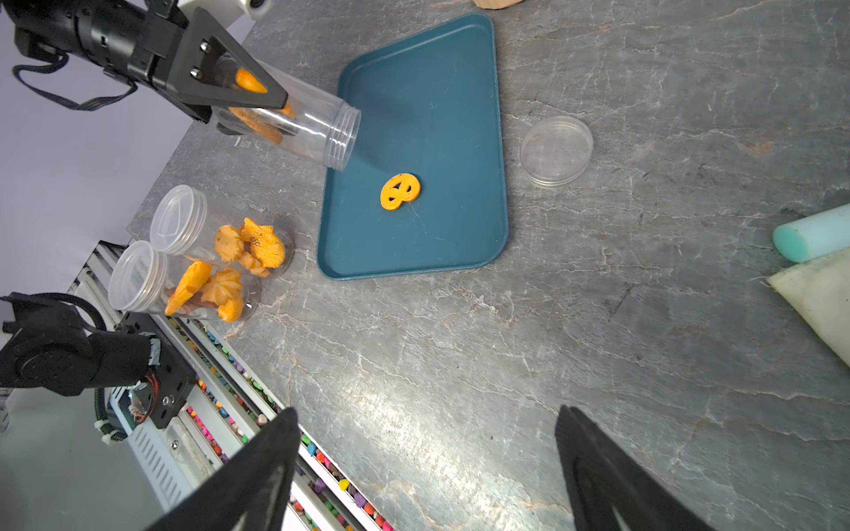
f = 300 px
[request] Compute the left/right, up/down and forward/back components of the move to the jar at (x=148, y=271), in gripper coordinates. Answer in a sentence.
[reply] Measured from the fingertips in gripper coordinates, the jar at (x=148, y=271) lies 26 cm to the left, 5 cm down and 18 cm forward.
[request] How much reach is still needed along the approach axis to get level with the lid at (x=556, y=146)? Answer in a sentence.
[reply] Only counting the approach direction, the lid at (x=556, y=146) is forward of the fingertip plane by 25 cm.
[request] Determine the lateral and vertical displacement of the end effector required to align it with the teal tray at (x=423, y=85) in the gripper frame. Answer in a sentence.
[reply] You point straight at the teal tray at (x=423, y=85) after moving 1 cm to the left and 10 cm up.
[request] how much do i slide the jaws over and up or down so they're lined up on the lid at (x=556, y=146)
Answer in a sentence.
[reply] For a straight-on approach to the lid at (x=556, y=146), shift the end effector 13 cm to the right and 5 cm up.
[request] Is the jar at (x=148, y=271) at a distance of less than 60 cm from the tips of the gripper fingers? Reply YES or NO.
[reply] YES.
